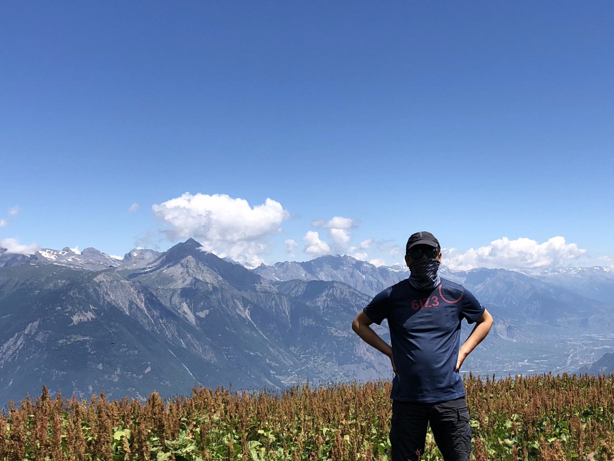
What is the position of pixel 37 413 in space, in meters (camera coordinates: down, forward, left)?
(3.59, 10.24, 5.08)

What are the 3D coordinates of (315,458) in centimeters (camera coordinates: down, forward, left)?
(423, 917, -20)

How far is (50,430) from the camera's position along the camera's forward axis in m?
10.1

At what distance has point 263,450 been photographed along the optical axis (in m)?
9.24

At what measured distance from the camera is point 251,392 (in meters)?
16.1

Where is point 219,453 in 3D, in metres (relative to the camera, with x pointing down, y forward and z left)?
(3.90, 8.81, 1.44)

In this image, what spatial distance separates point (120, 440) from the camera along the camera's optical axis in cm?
893

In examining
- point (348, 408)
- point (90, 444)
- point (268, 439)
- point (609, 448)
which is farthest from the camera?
point (348, 408)

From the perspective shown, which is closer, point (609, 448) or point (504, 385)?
point (609, 448)

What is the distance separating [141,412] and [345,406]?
509 cm

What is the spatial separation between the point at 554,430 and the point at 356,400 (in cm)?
500

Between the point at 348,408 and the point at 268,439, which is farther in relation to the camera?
the point at 348,408

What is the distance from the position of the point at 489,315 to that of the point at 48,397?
946cm

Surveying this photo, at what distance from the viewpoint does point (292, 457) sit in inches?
329

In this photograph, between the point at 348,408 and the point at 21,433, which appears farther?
the point at 348,408

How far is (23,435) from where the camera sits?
7.25 meters

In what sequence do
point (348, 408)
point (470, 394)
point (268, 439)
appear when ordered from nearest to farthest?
point (268, 439), point (348, 408), point (470, 394)

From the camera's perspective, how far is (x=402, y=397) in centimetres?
552

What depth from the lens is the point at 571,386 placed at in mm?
16947

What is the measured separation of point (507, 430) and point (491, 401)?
2.02 m

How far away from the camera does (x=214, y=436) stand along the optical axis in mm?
9658

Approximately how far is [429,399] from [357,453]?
261 cm

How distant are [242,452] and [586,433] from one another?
6.59 meters
